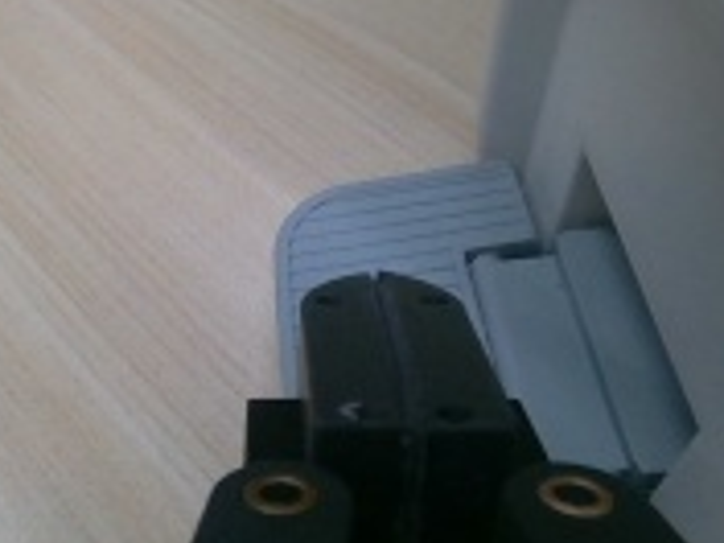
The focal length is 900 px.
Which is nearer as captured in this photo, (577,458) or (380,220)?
(577,458)

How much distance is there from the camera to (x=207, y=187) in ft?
0.499

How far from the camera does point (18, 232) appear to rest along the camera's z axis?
14.3 centimetres

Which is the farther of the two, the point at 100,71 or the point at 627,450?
the point at 100,71

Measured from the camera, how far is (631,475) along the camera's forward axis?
0.090 m

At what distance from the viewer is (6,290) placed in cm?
13.5

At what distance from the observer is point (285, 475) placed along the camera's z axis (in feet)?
0.232

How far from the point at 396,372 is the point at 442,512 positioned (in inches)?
0.52

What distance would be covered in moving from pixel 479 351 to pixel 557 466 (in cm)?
1.3

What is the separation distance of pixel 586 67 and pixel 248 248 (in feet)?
0.198

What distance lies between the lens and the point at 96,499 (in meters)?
0.115

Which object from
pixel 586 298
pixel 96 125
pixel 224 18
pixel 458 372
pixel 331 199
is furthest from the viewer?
pixel 224 18

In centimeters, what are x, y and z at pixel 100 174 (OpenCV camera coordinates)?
(-4.6, -1.7, 15.2)

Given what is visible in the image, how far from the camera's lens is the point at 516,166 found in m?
0.123

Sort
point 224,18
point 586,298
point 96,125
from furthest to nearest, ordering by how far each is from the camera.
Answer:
point 224,18, point 96,125, point 586,298

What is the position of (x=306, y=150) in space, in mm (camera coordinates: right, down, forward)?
(-10, -22, 160)

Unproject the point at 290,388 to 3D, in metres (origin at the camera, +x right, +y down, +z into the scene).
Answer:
(-0.010, 0.016, 0.122)

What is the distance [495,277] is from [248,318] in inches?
1.74

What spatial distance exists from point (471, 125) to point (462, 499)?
104mm

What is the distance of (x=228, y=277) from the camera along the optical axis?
0.460ft

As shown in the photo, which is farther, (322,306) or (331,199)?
(331,199)

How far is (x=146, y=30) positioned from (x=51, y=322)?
0.237 feet

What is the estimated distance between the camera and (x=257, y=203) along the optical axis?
0.495 ft
